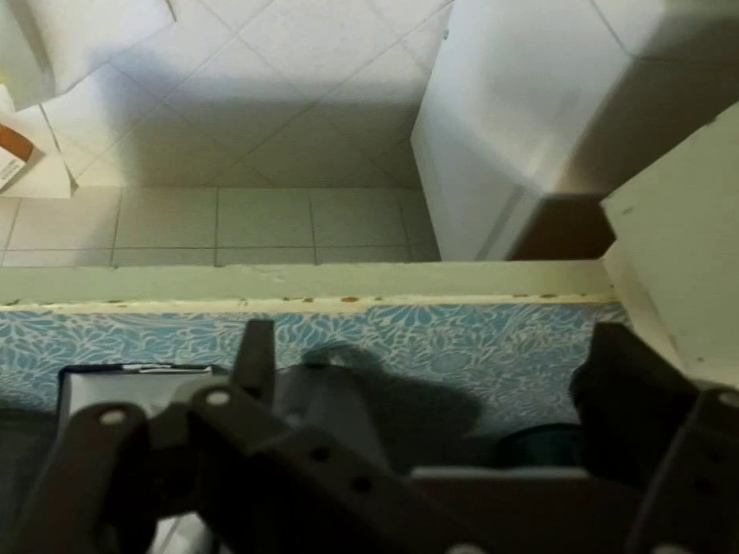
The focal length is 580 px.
Operator: Work out how far pixel (x=191, y=532) is from the camera's viewpoint.
Robot: 0.248m
Operator: Work out how far pixel (x=208, y=220) is from the camera's viewpoint.
Robot: 0.653m
Operator: Work out how far pixel (x=251, y=127) is from the camera's viewpoint.
Robot: 0.618m
Operator: Work out how far pixel (x=590, y=184) is from the camera's viewpoint.
Robot: 0.364m
Operator: Work out how far pixel (x=664, y=487) is from the camera's viewpoint.
Robot: 0.087m
Operator: Work out how far pixel (x=47, y=372) is from the camera's viewpoint.
Robot: 0.270m
Operator: Depth of pixel (x=341, y=377) from the viewer?
Robot: 0.300m
Operator: How much is the distance from pixel (x=191, y=532) to pixel (x=590, y=184)?
Robot: 0.292m
